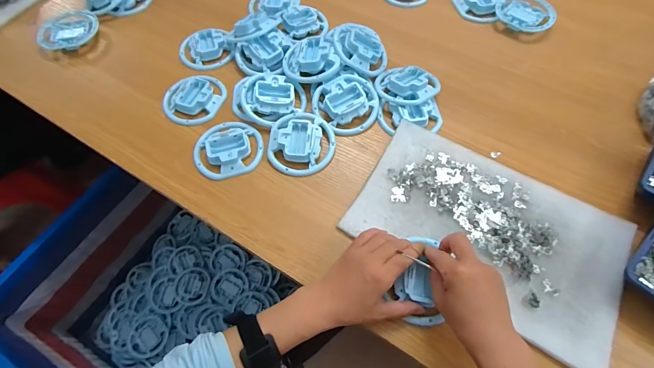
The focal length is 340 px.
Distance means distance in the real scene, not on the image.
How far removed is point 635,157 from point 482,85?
243mm

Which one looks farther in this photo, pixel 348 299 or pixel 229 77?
pixel 229 77

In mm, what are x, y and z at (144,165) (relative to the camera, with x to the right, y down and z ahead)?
(-275, -28, 518)

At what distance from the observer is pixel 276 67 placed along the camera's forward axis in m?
0.58

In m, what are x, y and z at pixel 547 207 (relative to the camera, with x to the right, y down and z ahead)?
(0.299, 0.032, 0.466)

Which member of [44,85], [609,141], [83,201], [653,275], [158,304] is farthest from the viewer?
[158,304]

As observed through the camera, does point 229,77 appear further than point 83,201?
No

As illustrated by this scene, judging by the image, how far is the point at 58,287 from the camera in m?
0.84

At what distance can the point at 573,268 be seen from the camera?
42.7 cm

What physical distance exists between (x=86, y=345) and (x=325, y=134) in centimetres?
92.9

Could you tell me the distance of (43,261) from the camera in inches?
31.06

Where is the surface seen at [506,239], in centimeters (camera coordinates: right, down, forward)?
(23.3, 7.3, 44.7)

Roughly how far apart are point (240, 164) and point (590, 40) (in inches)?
25.37

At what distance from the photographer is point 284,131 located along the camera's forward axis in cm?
51.1

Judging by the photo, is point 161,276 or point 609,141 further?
point 161,276

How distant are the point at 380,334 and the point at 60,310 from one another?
2.940 ft

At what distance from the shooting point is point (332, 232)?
0.46 metres

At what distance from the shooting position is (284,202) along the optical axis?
1.606ft

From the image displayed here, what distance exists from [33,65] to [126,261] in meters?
0.60

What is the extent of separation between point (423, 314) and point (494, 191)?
0.20 m

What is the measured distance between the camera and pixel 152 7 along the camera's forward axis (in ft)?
2.26

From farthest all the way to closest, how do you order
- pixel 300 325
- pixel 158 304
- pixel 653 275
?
pixel 158 304 > pixel 653 275 > pixel 300 325

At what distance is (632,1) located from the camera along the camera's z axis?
0.66 metres
